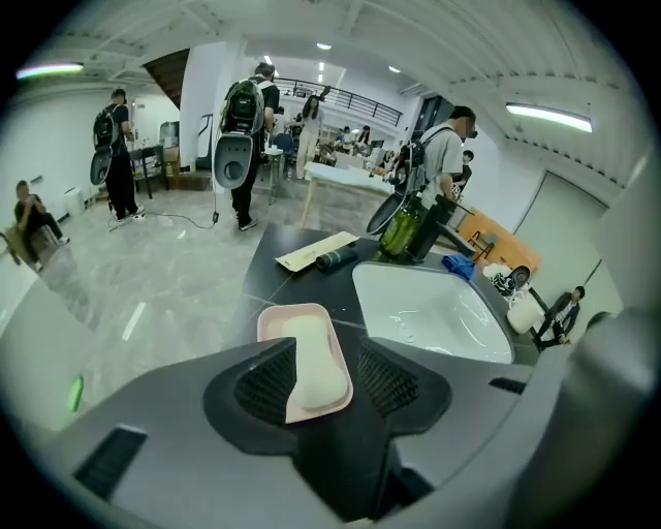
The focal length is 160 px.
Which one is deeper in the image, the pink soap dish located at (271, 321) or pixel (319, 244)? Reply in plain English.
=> I'd go with pixel (319, 244).
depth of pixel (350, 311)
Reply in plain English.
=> 23.4 centimetres.
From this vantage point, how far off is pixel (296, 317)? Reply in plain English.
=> That's 17.9 centimetres.
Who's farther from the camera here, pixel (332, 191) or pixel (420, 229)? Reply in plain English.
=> It's pixel (332, 191).
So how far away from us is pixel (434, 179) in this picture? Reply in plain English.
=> The camera is 96.1 centimetres from pixel (434, 179).
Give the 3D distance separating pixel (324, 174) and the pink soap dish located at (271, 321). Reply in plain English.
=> Close to 156.1 centimetres.
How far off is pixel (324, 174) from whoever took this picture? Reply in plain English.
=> The camera is 142.5 centimetres from pixel (324, 174).
